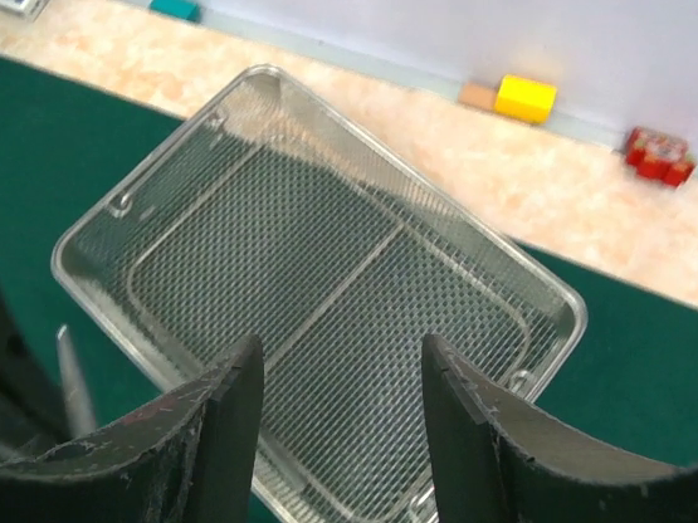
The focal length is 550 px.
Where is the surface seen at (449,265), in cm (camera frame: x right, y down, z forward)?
(8.8, 0.4, 47.3)

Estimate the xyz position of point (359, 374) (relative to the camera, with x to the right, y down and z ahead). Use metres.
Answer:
(0.008, 0.093, 0.446)

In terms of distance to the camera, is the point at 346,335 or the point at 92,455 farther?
the point at 346,335

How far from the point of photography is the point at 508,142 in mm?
513

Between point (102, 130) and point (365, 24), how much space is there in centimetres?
28.1

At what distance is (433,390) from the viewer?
0.127 meters

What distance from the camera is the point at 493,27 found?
0.472 metres

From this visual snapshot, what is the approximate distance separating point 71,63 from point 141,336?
1.068 feet

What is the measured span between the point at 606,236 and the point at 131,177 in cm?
40.8

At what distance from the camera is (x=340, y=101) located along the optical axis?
54.1cm

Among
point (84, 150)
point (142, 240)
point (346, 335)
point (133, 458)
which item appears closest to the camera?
point (133, 458)

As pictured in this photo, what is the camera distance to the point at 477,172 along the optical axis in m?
0.504

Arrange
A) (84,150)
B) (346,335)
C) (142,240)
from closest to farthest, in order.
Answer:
1. (346,335)
2. (142,240)
3. (84,150)

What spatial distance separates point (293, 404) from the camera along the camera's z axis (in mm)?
441

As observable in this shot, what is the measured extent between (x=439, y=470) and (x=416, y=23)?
1.544 ft

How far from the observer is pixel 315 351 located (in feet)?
1.493

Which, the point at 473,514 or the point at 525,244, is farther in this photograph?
the point at 525,244

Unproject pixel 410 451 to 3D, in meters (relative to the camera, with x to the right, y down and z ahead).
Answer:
(0.048, 0.149, 0.422)

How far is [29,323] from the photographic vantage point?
0.482 m

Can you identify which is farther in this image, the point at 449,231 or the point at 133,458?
the point at 449,231

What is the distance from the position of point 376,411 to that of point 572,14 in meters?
0.352

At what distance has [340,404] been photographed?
0.439m
